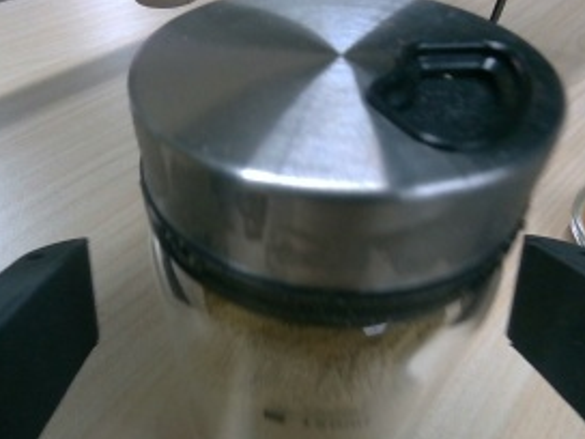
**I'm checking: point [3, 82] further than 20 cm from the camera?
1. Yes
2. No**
1. Yes

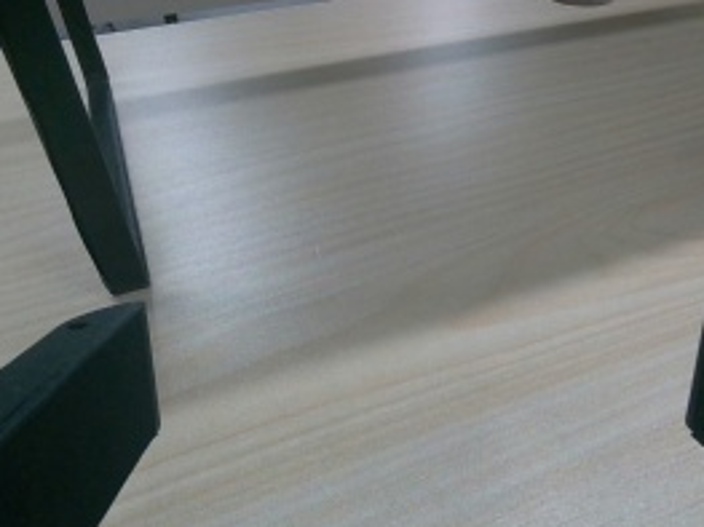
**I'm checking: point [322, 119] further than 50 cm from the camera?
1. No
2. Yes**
1. No

